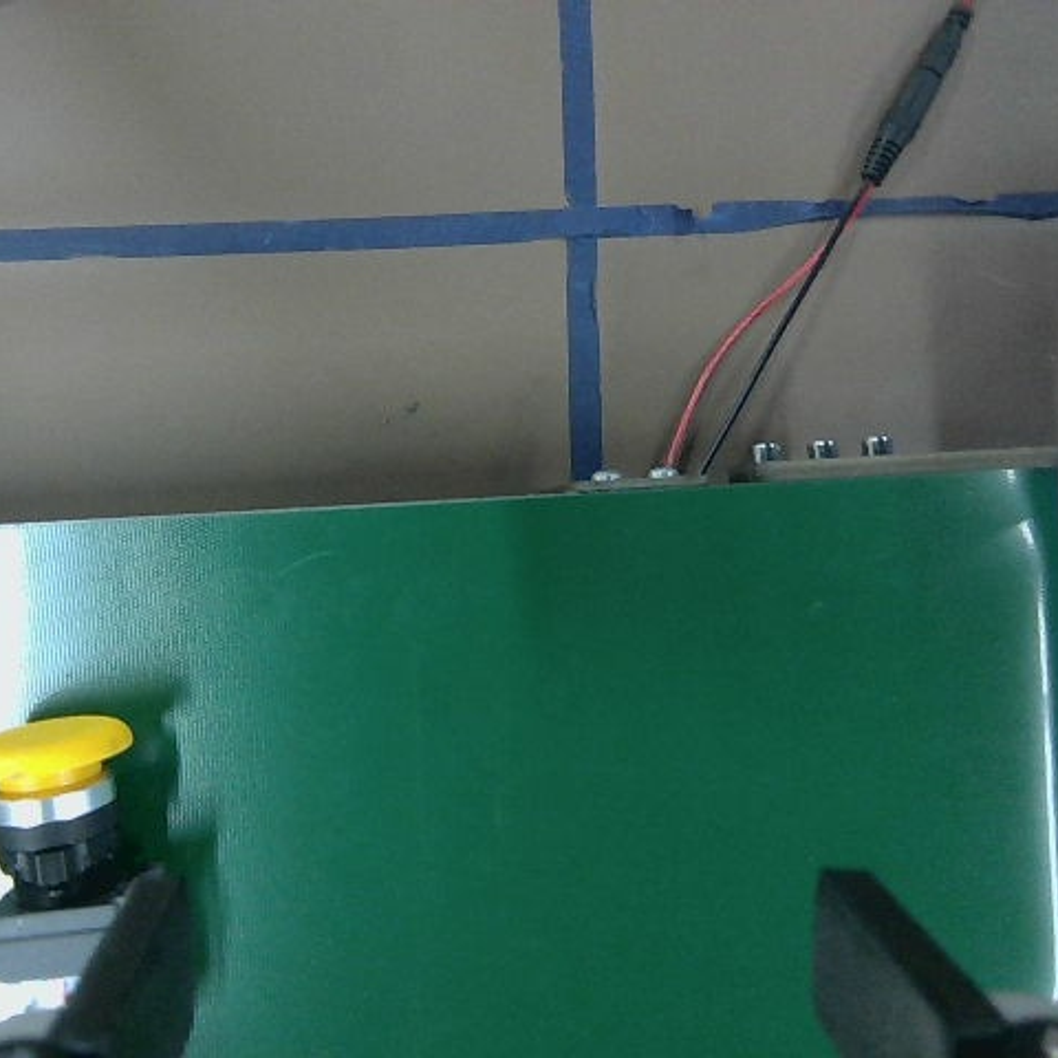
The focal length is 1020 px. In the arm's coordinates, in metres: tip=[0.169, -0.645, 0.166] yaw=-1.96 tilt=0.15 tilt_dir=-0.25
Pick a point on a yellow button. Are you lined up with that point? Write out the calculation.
Yellow button: at (47, 759)
Going straight down, the gripper lands at: (480, 785)
Error right in the picture ≈ -0.104 m
Error up in the picture ≈ 0.010 m
Picture right, in the arm's axes = (cos(yaw), sin(yaw)) = (cos(-1.96), sin(-1.96)) = (-0.379, -0.925)
Picture up, in the arm's axes = (-sin(yaw), cos(yaw)) = (0.925, -0.379)
Move = error right · picture right + error up · picture up = -0.104 · (-0.379, -0.925) + 0.010 · (0.925, -0.379) = (0.049, 0.092) m
New position = tip + move = (0.169, -0.645) + (0.049, 0.092) = (0.218, -0.553) m
Distance to move = √(0.049² + 0.092²) = 0.104 m
Lined up (within 0.02 m)? 0.104 ≥ 0.02, so no
